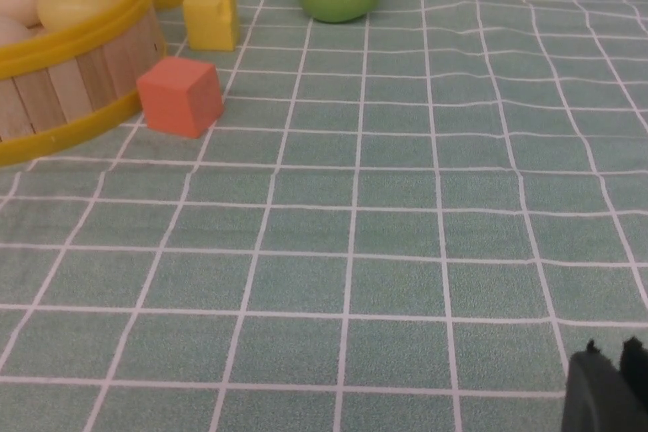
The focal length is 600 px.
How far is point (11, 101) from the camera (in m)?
0.358
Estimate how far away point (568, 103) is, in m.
0.420
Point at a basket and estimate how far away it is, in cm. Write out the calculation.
Position in the image: (32, 95)
Opposite edges: (28, 41), (63, 149)
Apparent span = √((63 − 28)² + (149 − 41)²) = 114 px
Real span ≈ 6.9 cm
Depth = focal length × real span ÷ apparent span = 600 × 6.9 ÷ 114 = 36.3 cm
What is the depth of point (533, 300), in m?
0.292
